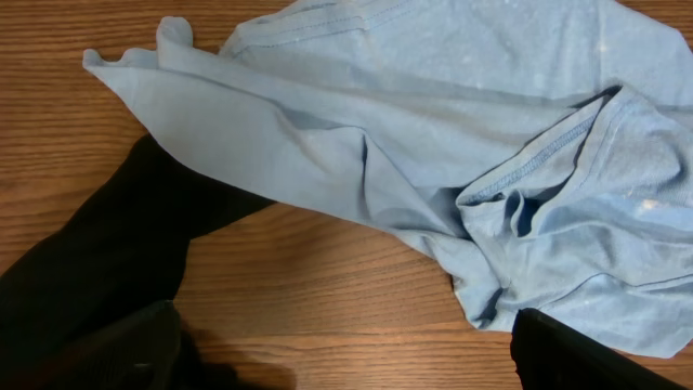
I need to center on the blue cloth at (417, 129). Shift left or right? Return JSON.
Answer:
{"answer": "right"}
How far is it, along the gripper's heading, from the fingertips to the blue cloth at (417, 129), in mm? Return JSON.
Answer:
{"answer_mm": 172}
